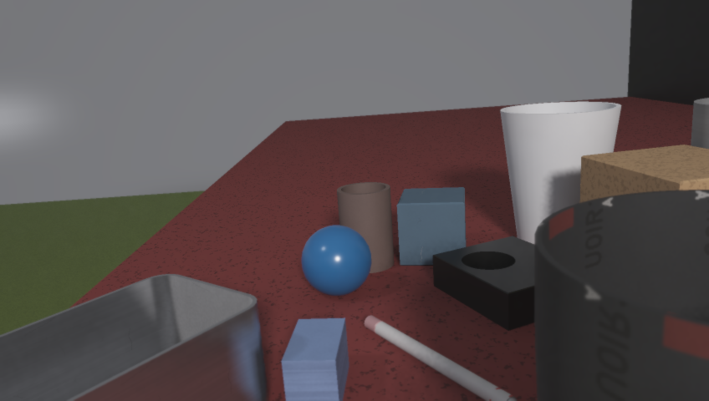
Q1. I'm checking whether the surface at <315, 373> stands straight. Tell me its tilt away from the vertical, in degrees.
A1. 0°

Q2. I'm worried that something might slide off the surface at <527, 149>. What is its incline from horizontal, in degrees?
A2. 83°

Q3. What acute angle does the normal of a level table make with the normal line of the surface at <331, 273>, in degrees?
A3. 89°

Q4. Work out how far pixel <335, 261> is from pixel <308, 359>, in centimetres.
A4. 10.2 centimetres

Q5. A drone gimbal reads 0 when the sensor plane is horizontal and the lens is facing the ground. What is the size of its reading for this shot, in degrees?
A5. 76°

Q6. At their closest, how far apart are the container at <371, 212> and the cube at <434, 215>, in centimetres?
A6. 0.5 centimetres

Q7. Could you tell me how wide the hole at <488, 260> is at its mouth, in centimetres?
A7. 3.1 centimetres

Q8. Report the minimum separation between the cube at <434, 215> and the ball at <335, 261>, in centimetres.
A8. 3.5 centimetres

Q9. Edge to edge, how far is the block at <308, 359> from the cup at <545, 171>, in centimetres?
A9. 18.6 centimetres

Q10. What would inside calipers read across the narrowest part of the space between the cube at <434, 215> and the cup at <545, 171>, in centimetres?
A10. 3.3 centimetres

